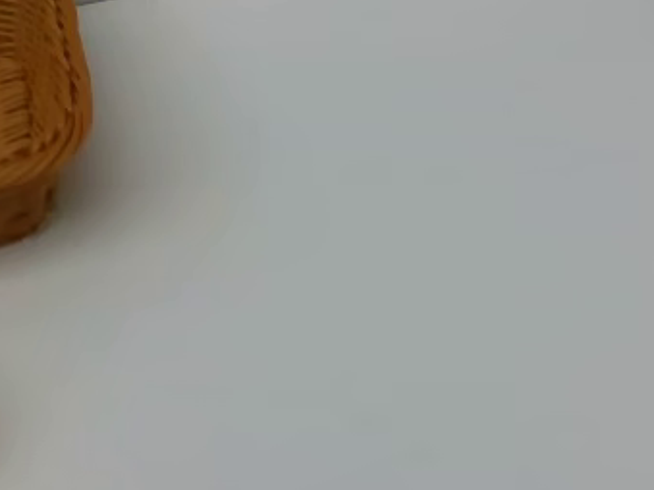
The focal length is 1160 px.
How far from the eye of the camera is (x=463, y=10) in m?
0.659

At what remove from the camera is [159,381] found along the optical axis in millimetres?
479

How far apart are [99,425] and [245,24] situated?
11.21 inches

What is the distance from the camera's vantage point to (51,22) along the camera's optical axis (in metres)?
0.565

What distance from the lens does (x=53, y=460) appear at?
1.485 ft

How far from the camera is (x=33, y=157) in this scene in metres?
0.486

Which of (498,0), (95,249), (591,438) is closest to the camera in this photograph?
(591,438)

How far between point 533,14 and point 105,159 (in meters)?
0.249

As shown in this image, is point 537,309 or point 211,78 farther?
point 211,78

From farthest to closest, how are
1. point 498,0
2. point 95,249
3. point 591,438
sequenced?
point 498,0, point 95,249, point 591,438

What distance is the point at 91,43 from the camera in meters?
0.659

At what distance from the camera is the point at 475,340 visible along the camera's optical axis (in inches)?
19.13

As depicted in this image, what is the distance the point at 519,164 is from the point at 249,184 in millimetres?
130

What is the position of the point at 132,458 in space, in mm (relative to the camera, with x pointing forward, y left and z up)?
(452, 77, -84)

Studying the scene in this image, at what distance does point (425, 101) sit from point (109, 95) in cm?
16.9

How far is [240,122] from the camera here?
23.60 inches

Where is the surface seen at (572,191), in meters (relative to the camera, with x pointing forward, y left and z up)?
(0.547, -0.113, 0.024)

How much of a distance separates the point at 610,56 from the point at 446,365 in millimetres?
226

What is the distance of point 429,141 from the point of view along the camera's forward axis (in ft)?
1.900

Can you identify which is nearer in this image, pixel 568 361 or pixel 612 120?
pixel 568 361

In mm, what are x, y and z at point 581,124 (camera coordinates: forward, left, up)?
(582, -124, 59)

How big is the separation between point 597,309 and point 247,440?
157mm
